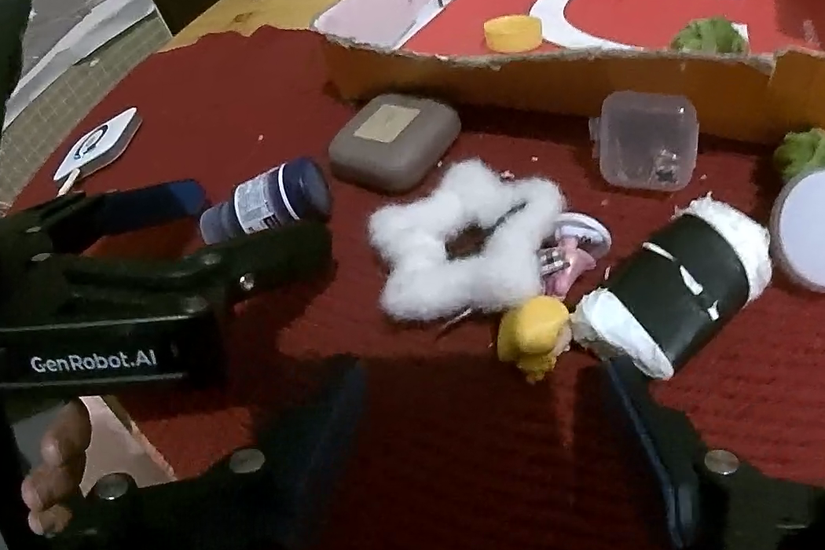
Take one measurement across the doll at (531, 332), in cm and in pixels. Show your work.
Actual size ~ 1.9 cm
Edge pixels: (503, 314), (562, 351)
Size in the image = sqrt((562 - 503)**2 + (351 - 314)**2) = 70 px
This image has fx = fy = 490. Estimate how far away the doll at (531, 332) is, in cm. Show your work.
Distance from the camera = focal length * actual size / size in the image = 490 * 1.9 / 70 = 13.3 cm
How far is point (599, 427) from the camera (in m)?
0.120
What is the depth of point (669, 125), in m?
0.152
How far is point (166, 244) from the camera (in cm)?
21.4
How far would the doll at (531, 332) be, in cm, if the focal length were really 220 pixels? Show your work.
Distance from the camera = focal length * actual size / size in the image = 220 * 1.9 / 70 = 6.0 cm
